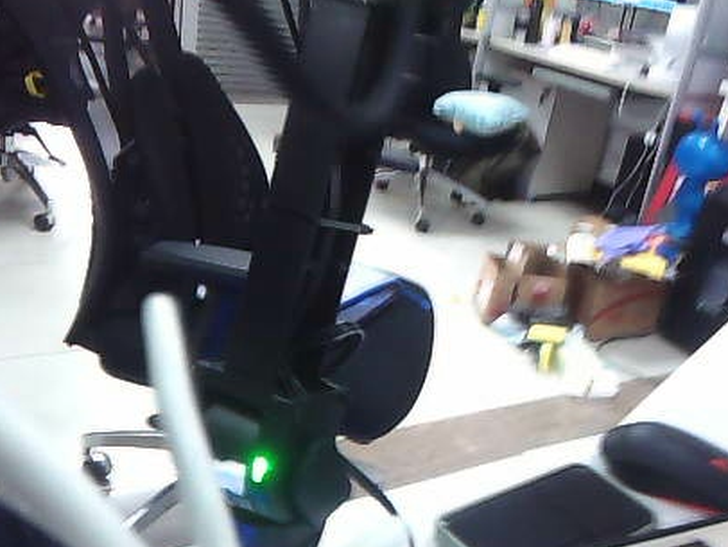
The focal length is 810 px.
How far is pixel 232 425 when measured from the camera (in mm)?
409

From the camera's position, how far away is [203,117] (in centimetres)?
140.3

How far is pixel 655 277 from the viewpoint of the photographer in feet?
8.536

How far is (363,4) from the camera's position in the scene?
379 mm

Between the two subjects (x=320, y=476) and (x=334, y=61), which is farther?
(x=320, y=476)

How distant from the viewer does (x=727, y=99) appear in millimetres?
2965

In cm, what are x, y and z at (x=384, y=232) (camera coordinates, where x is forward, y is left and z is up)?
(331.2, -8.4, 16.7)

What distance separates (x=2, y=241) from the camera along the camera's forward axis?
8.650 ft

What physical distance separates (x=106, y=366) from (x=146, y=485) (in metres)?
0.400

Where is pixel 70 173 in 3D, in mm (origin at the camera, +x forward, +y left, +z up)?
(3229, 1139, 387)

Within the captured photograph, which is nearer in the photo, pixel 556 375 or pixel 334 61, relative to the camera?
pixel 334 61

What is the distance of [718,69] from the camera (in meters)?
3.183

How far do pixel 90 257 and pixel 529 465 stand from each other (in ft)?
2.997

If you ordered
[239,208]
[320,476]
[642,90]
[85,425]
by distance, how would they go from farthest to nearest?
[642,90] > [85,425] > [239,208] > [320,476]

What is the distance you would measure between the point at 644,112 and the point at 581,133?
28.9cm

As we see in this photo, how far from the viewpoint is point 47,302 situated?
2293 mm

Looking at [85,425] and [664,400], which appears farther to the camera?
[85,425]

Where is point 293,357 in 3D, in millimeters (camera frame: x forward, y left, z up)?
(407, 36, -42)

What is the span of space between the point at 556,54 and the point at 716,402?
3.244 metres

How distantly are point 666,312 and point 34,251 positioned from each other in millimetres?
2060

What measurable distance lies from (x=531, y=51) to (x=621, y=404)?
1.977m

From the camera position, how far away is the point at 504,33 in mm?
3821

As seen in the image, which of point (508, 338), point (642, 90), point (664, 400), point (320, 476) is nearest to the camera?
point (320, 476)
